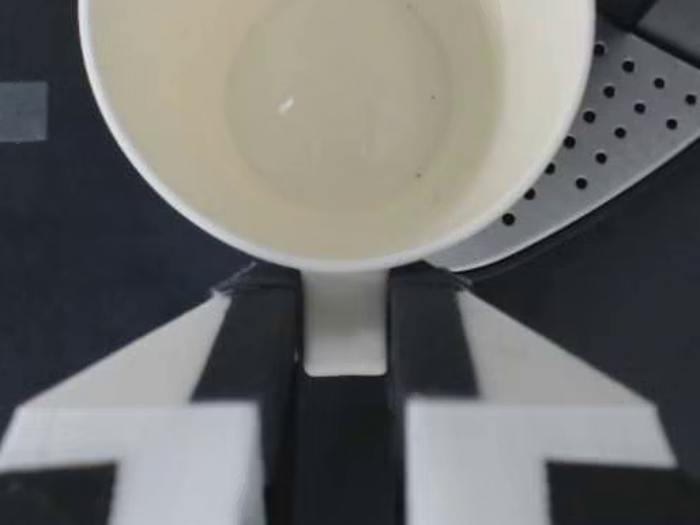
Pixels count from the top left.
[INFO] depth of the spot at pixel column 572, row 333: 10.4 in
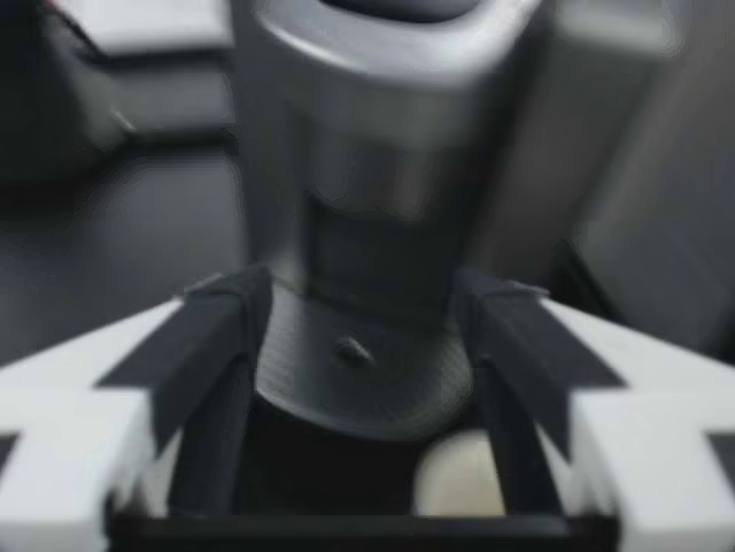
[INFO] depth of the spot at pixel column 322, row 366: 18.9 in
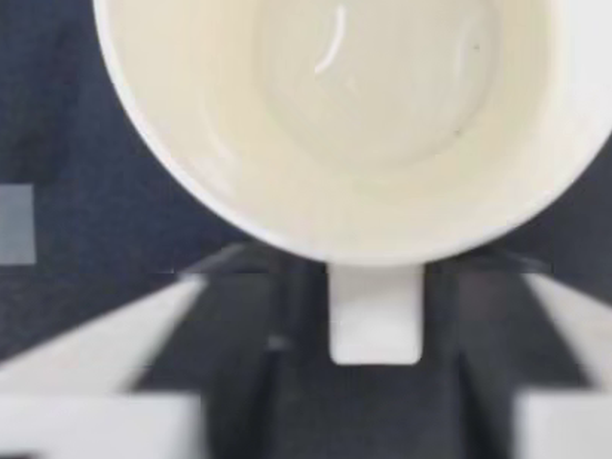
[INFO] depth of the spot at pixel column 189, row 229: 8.6 in
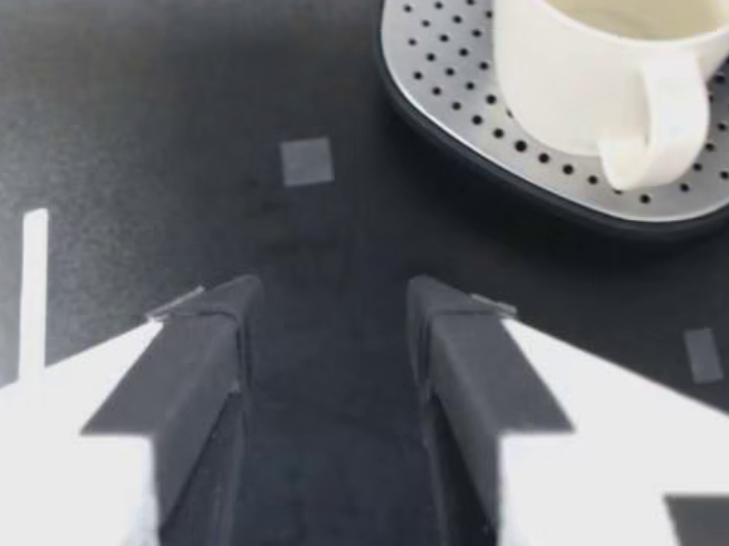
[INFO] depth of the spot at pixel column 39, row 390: 3.1 in
